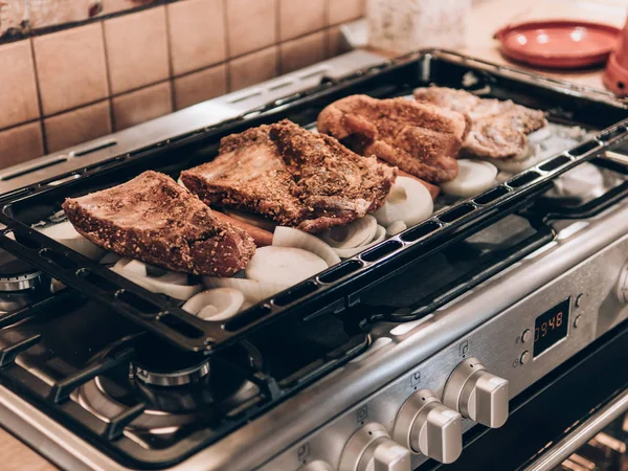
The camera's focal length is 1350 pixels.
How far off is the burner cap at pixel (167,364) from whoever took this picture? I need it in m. I'd estimate 1.18 metres.
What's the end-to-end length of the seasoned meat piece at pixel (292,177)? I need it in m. It comes to about 0.21 metres.
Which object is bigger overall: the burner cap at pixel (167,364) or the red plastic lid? The red plastic lid, by longest dimension.
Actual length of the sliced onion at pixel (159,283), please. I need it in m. Roughly 0.08 metres.
